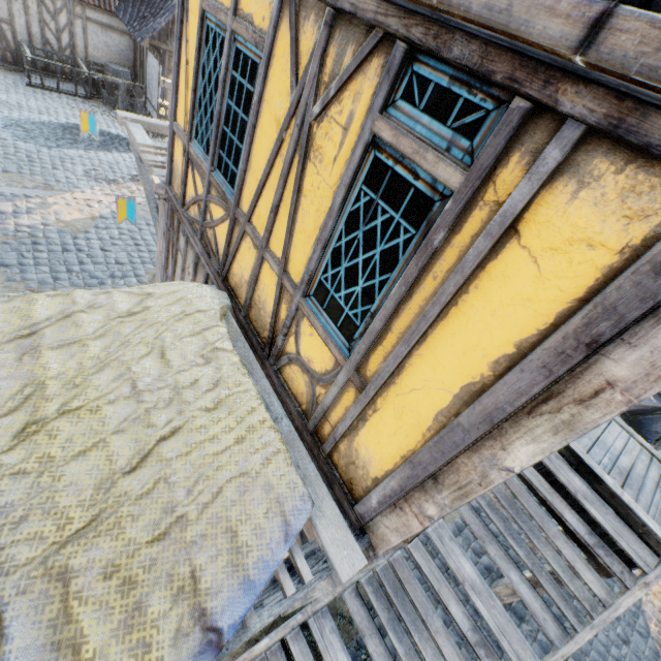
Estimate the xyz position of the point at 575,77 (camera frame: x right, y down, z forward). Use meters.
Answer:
(0.90, -0.93, 1.21)

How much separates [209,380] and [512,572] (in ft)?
13.7

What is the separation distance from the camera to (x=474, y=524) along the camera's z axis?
4195 mm

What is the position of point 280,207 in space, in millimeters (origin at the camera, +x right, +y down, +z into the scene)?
(-441, -1087, 2910)

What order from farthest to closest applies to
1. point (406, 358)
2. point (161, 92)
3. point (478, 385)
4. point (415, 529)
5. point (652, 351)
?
point (161, 92) > point (415, 529) > point (406, 358) > point (478, 385) > point (652, 351)

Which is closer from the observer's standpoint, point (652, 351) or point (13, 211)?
point (652, 351)

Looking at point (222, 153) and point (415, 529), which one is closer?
point (415, 529)

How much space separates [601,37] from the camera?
959 mm

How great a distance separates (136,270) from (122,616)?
7737mm

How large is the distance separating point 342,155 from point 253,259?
155 centimetres

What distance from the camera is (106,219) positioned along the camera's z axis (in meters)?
8.86

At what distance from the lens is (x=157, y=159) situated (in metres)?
5.97

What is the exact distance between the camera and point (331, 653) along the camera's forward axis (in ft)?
12.6

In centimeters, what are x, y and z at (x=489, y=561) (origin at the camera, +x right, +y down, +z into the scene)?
(294, 429, 614)

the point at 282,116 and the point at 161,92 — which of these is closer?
the point at 282,116

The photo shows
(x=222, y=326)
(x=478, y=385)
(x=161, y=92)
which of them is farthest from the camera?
(x=161, y=92)

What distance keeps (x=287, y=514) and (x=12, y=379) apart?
2206 mm

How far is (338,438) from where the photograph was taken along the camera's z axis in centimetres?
269

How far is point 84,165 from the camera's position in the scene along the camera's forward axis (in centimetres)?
1025

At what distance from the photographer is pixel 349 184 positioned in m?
2.21

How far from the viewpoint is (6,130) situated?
32.8 ft

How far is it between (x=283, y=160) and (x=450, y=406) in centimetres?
232

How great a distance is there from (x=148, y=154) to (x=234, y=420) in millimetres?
5879
